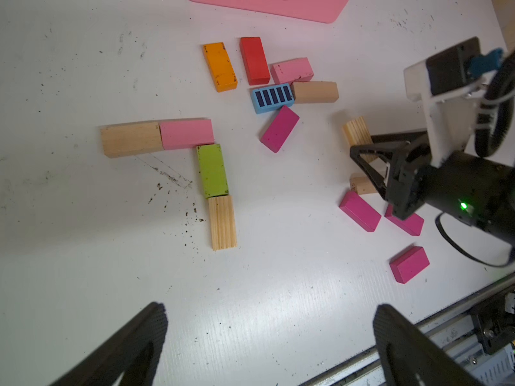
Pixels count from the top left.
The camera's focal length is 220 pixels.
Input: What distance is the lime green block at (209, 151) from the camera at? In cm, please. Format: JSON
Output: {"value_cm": 26.3}
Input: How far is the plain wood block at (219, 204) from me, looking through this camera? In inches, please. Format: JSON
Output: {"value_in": 10.2}
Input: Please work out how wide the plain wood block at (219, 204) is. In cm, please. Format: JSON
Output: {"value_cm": 2.8}
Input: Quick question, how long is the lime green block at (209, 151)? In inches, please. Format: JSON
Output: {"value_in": 2.3}
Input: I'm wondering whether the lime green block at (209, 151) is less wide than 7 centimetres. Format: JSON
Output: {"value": true}
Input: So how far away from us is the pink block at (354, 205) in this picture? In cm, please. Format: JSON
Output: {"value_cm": 31.0}
